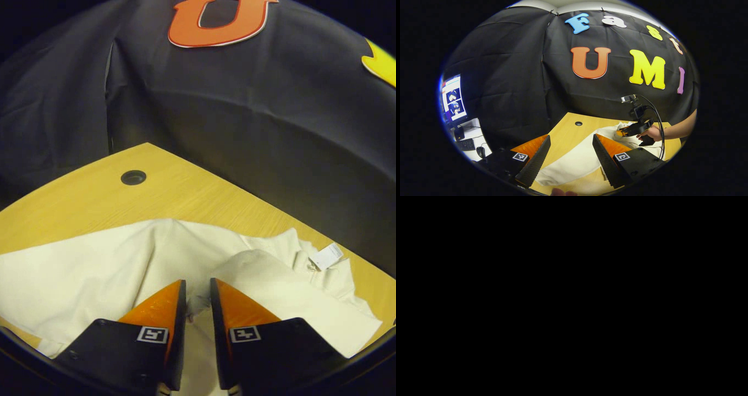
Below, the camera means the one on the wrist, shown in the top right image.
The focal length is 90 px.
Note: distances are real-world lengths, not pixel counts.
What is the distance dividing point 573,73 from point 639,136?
640 millimetres

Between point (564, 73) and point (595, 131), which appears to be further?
point (564, 73)

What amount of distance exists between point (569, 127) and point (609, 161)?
1.628ft

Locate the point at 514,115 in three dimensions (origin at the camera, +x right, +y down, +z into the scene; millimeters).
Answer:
(-507, 157, 622)

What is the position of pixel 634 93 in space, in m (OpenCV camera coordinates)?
(0.447, -0.049, 0.521)

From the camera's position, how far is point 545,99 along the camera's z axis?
2.554 ft

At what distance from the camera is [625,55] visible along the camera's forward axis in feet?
1.550

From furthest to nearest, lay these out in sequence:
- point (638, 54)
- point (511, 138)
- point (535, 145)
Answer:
1. point (511, 138)
2. point (638, 54)
3. point (535, 145)

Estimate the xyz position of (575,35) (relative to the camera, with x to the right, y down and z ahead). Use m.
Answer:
(0.024, -0.613, 0.548)

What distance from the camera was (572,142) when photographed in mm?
410

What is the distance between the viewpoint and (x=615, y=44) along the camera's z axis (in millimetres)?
469

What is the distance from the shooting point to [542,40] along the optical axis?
0.598 meters

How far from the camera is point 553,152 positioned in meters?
0.331

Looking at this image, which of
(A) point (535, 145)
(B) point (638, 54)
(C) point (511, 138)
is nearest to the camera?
(A) point (535, 145)

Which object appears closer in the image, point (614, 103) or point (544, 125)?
point (614, 103)

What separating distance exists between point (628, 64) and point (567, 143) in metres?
0.697

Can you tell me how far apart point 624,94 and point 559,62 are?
0.585m

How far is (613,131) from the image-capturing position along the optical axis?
482 mm

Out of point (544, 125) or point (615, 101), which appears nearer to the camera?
point (615, 101)

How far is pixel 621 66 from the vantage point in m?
0.510

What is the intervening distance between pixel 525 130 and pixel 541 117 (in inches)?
8.58

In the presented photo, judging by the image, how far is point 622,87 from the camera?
55.1cm

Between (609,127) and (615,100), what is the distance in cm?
22.9
